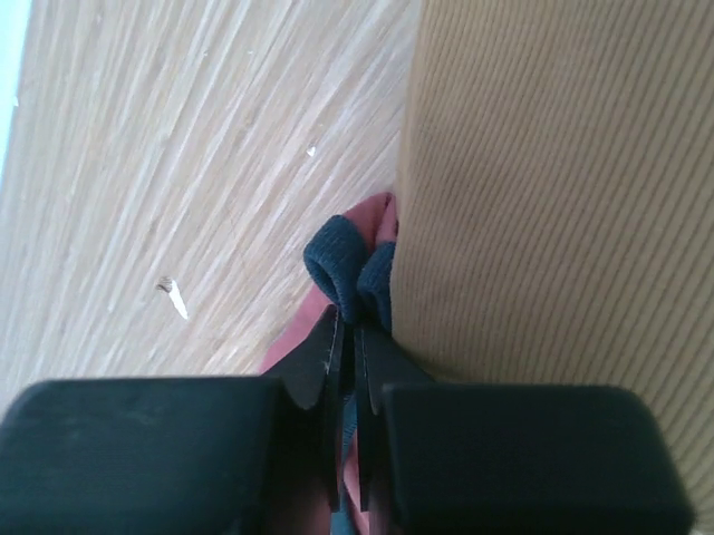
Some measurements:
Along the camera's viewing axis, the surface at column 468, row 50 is 11.0 centimetres out.
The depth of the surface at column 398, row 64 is 13.2 centimetres.
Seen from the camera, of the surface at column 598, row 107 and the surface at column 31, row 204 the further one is the surface at column 31, row 204.
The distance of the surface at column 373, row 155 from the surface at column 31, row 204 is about 28.5 centimetres.
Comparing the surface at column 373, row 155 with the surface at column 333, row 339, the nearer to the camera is the surface at column 333, row 339.
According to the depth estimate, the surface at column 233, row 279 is 19.4 centimetres from the camera.
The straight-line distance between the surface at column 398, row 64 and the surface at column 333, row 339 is 8.5 centimetres.
